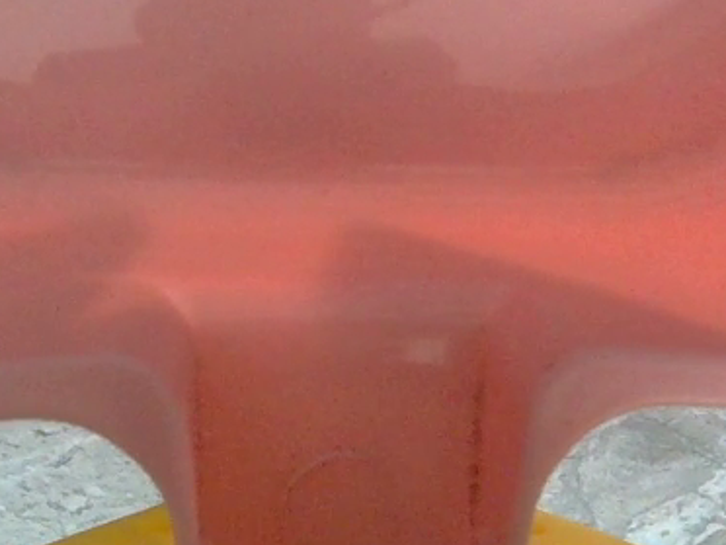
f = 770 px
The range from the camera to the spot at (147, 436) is 2.1 inches.
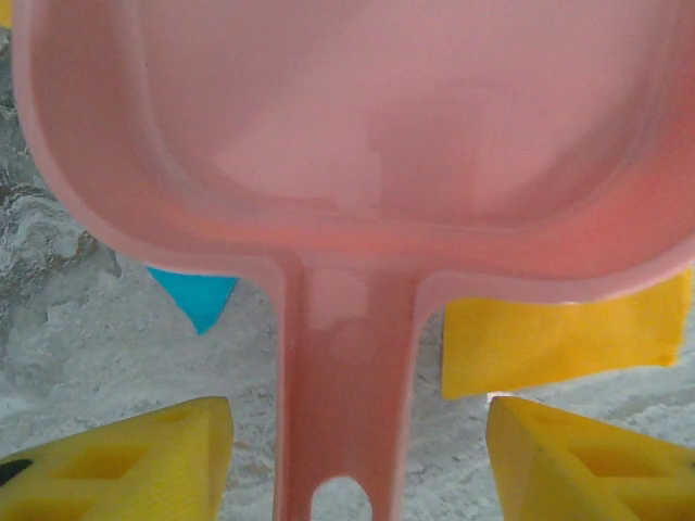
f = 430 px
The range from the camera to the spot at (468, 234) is 3.9 inches.
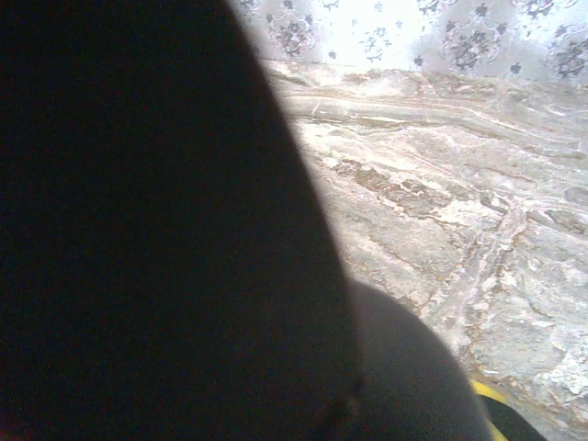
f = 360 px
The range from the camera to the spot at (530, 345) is 10.2 inches.
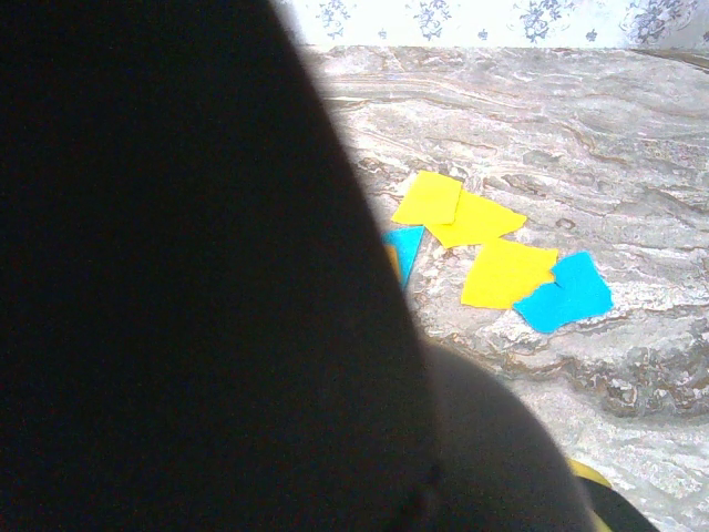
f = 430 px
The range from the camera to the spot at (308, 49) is 21.1 inches.
